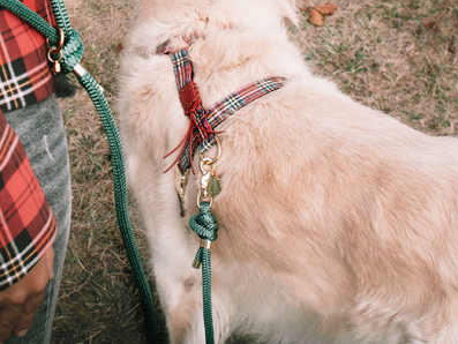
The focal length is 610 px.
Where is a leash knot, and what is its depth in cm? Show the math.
Position in the image: (204, 223)
Edges: (201, 203), (209, 240)
Size in the image = √((209 − 201)² + (240 − 203)²) = 38 px
Physical size ≈ 4.5 cm
Depth = focal length × physical size / size in the image = 610 × 4.5 / 38 = 72.2 cm
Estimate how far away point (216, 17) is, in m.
0.871
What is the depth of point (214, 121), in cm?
77.0
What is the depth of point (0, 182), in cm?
55.2
